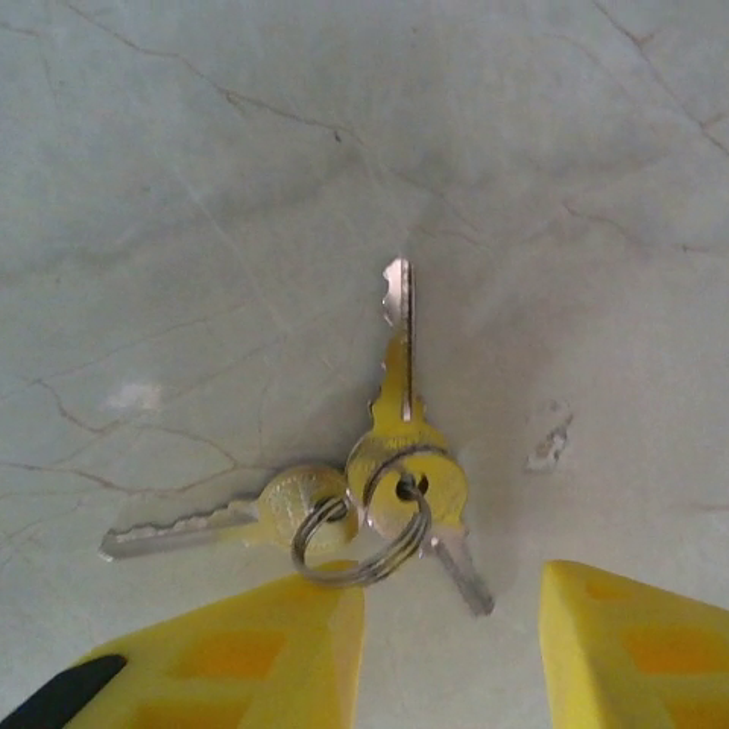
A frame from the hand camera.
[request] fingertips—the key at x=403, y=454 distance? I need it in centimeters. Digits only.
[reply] 2.3
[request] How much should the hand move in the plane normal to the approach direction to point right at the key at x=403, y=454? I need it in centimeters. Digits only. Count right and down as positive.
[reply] -0.7, -2.1
